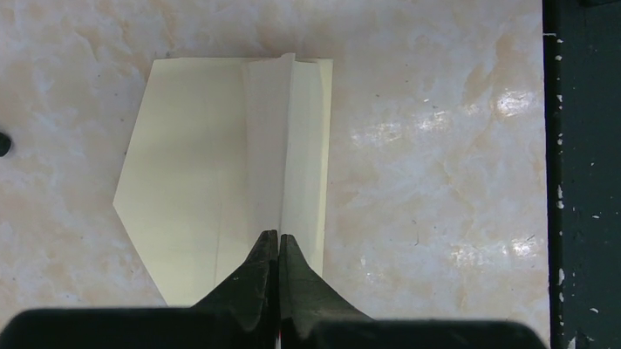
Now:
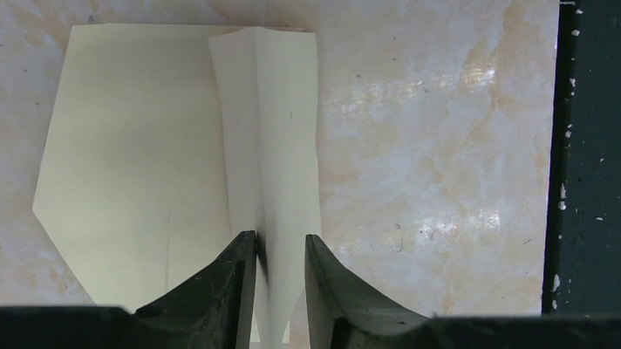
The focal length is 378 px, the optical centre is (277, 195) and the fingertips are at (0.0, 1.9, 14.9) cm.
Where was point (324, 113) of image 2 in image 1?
[348, 126]
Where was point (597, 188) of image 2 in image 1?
[591, 189]
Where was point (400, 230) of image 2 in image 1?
[416, 226]
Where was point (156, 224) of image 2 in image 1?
[209, 219]
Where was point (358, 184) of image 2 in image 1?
[379, 185]
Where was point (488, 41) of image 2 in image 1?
[485, 65]
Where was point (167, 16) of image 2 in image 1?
[227, 51]
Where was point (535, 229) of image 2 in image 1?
[538, 226]
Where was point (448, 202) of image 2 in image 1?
[457, 201]
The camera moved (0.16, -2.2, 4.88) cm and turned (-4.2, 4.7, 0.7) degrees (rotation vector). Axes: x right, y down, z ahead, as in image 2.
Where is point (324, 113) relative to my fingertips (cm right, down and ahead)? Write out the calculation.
Same point in image 1: (348, 126)
Lens distortion: small
With the camera's turn undone = (348, 126) rotated by (4.2, -4.7, -0.7) degrees = (316, 97)
Shift in y = 97 - 113 = -16 px
Pixels from centre = 97 - 195 = -98 px
Depth = (focal length * move down - pixels from centre * move ahead) / shift = (378 * (-2.2) - (-98) * 4.88) / (-16) = (-831.6 - (-478.24)) / (-16) = -353.36 / (-16) = 22.1 cm
Right of the camera = (x - centre x) * depth / focal length = (324 - 277) * 22.1 / 378 = 2.7 cm
Down from the camera = (y - centre y) * depth / focal length = (113 - 195) * 22.1 / 378 = -4.8 cm
From the fingertips = (right, down, depth) - fingertips = (2.7, -4.8, 22.1) - (0.0, 1.9, 14.9) = (2.7, -6.7, 7.2) cm
Between the fingers? no
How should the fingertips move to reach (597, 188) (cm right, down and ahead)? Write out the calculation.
Same point in image 1: (591, 189)
Lens distortion: small
With the camera's turn undone = (591, 189) rotated by (4.2, -4.7, -0.7) degrees = (543, 159)
Shift in x = 543 - 597 = -54 px
Pixels from centre = 543 - 277 = 266 px
Depth = (focal length * move right - pixels from centre * move ahead) / shift = (378 * 0.16 - 266 * 4.88) / (-54) = (60.48 - 1298.08) / (-54) = -1237.6 / (-54) = 22.9 cm
Right of the camera ≈ 19.7 cm
Down from the camera ≈ -0.4 cm
From the fingertips = (right, down, depth) - fingertips = (19.7, -0.4, 22.9) - (0.0, 1.9, 14.9) = (19.7, -2.3, 8.0) cm
Between the fingers? no
